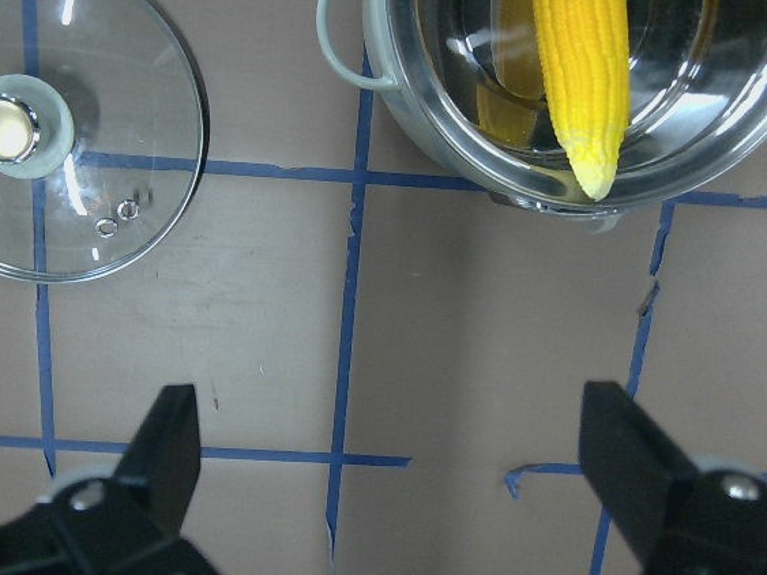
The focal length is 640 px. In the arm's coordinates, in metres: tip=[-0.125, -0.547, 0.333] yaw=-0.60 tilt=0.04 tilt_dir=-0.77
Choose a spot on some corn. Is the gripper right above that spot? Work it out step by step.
Corn: at (575, 30)
Going straight down, the gripper lands at: (348, 205)
Error right in the image ≈ 0.122 m
Error up in the image ≈ 0.111 m
Image right, in the arm's axes = (cos(yaw), sin(yaw)) = (cos(-0.60), sin(-0.60)) = (0.825, -0.565)
Image up, in the arm's axes = (-sin(yaw), cos(yaw)) = (0.565, 0.825)
Move = error right × image right + error up × image up = 0.122 × (0.825, -0.565) + 0.111 × (0.565, 0.825) = (0.163, 0.023) m
Goal = tip + move = (-0.125, -0.547) + (0.163, 0.023) = (0.038, -0.524) m
Length of the move = √(0.163² + 0.023²) = 0.165 m
Lined up (within 0.02 m)? 0.165 ≥ 0.02, so no
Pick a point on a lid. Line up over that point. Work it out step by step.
Lid: at (47, 112)
Going straight down, the gripper lands at: (348, 205)
Error right in the image ≈ -0.200 m
Error up in the image ≈ 0.073 m
Image right, in the arm's axes = (cos(yaw), sin(yaw)) = (cos(-0.60), sin(-0.60)) = (0.825, -0.565)
Image up, in the arm's axes = (-sin(yaw), cos(yaw)) = (0.565, 0.825)
Move = error right × image right + error up × image up = -0.200 × (0.825, -0.565) + 0.073 × (0.565, 0.825) = (-0.124, 0.173) m
Goal = tip + move = (-0.125, -0.547) + (-0.124, 0.173) = (-0.249, -0.374) m
Length of the move = √((-0.124)² + 0.173²) = 0.213 m
Lined up already (within 0.02 m)? 0.213 ≥ 0.02, so no
